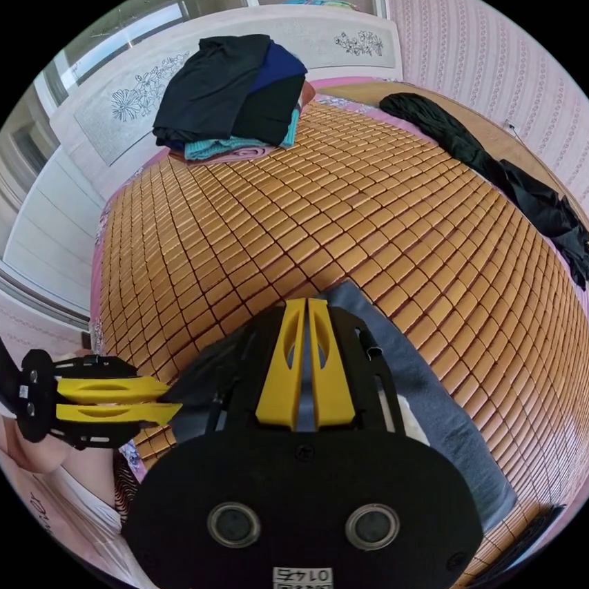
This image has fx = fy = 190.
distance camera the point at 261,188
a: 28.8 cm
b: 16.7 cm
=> a
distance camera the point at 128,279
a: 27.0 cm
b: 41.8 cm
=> a
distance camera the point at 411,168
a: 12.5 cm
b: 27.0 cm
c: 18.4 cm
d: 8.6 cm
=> b
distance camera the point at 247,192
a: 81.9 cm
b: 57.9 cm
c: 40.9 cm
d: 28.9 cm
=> d
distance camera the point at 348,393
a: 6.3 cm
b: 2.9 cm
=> a
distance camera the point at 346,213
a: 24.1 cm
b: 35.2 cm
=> a
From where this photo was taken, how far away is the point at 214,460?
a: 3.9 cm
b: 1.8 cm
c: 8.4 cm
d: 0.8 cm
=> a
